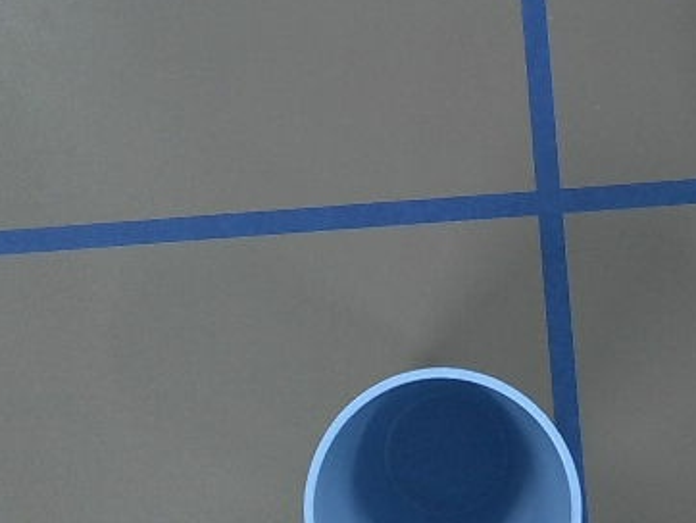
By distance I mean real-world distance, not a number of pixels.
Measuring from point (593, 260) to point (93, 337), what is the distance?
0.679ft

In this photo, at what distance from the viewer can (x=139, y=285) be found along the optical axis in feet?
1.24

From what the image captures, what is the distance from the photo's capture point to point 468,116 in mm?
365

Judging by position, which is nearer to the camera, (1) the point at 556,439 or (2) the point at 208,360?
(1) the point at 556,439

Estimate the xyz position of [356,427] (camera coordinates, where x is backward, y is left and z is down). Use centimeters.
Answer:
(-28.9, -0.3, 5.3)

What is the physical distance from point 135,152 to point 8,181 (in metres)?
0.05

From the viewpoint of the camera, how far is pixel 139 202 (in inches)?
14.94

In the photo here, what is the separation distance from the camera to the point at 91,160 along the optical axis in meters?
0.38

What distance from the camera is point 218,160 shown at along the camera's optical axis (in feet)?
1.24

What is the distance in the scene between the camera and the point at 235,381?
1.218ft

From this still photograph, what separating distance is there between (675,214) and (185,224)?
0.20m

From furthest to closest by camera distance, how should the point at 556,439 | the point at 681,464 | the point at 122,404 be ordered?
the point at 122,404 > the point at 681,464 > the point at 556,439

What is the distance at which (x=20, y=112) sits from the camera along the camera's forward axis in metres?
0.39

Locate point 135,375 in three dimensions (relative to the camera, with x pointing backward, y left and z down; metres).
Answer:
(-0.376, 0.086, 0.047)

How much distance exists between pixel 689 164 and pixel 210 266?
0.20m

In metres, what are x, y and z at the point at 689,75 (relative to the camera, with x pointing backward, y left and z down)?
(-0.355, -0.140, -0.076)

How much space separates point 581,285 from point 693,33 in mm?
114

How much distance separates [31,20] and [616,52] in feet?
0.80

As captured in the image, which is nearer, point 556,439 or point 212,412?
point 556,439

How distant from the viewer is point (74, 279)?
1.250 ft

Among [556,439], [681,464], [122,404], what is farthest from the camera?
[122,404]

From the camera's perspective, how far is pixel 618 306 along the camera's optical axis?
354mm

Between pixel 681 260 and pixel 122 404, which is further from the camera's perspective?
pixel 122 404
